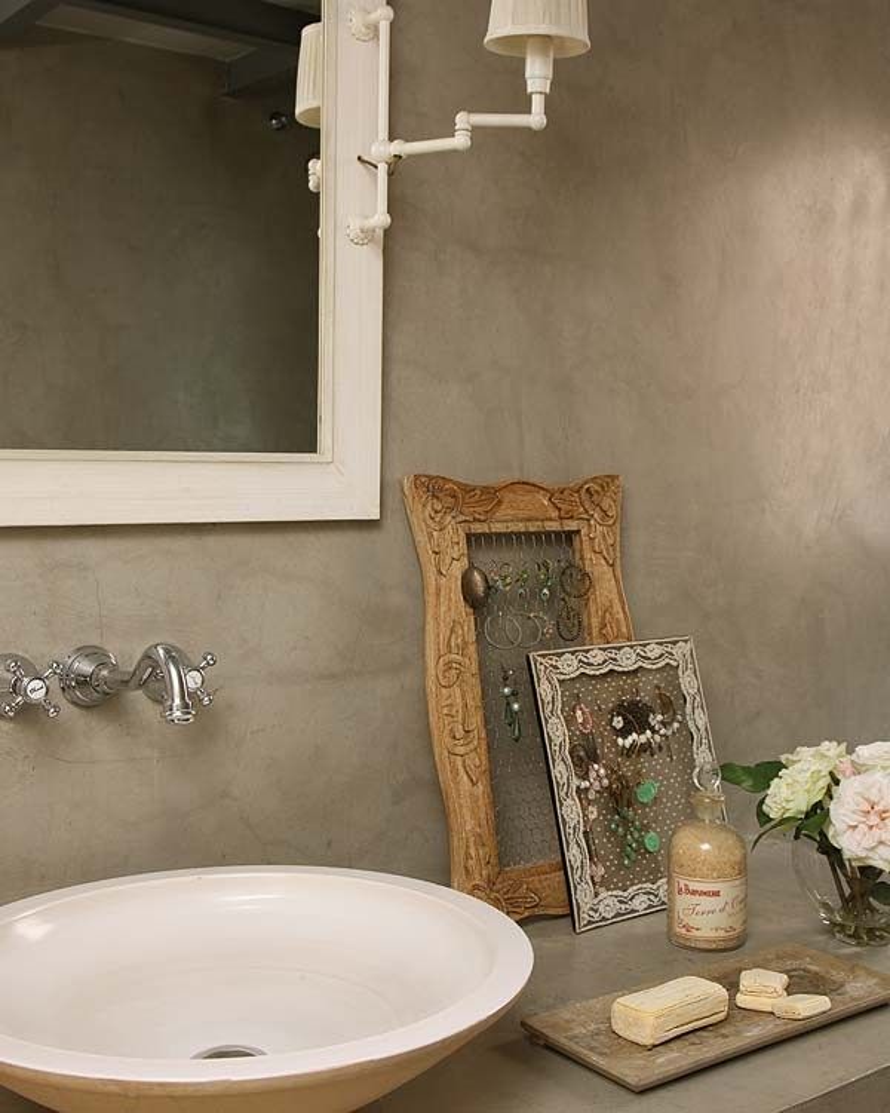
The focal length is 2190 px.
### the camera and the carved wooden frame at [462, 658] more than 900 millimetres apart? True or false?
true

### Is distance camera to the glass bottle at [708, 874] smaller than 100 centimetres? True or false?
false

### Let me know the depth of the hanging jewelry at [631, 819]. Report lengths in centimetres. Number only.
202.5

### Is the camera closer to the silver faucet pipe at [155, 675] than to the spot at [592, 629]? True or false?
true

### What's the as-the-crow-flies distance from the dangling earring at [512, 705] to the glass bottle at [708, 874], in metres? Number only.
0.244

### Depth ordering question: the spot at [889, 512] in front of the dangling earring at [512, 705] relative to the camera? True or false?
false

